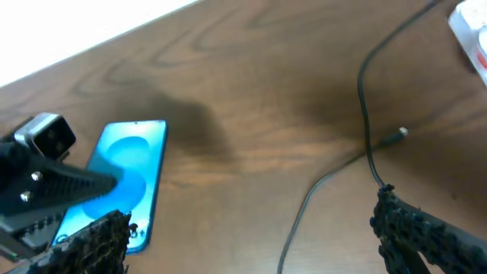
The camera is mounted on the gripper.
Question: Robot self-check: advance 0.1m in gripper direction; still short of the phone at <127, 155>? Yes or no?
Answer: Yes.

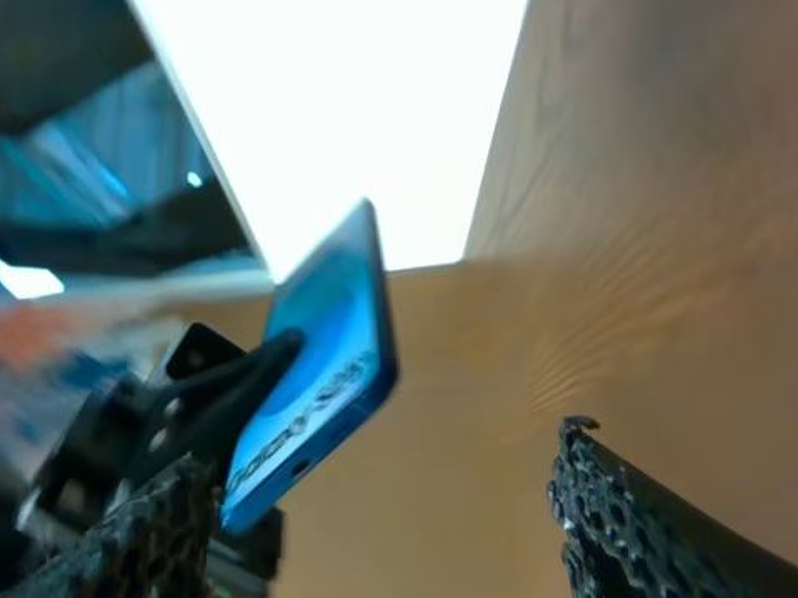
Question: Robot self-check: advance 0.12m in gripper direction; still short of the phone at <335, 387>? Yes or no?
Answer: No.

